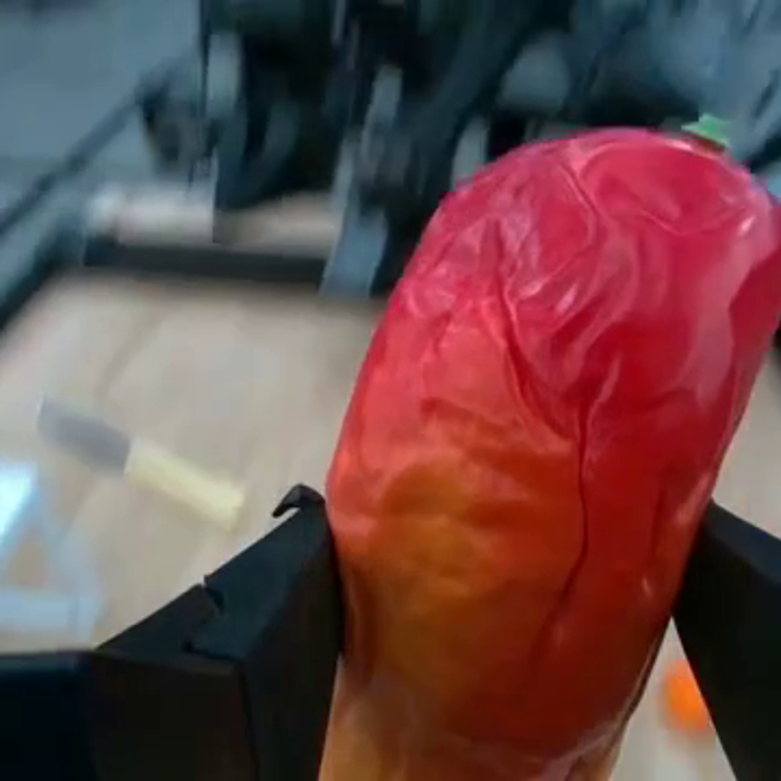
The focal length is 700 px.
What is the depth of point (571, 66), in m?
1.03
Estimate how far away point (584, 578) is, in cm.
8.2
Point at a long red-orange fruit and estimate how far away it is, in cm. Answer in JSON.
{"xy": [591, 300], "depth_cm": 8.0}
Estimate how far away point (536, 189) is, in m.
0.09
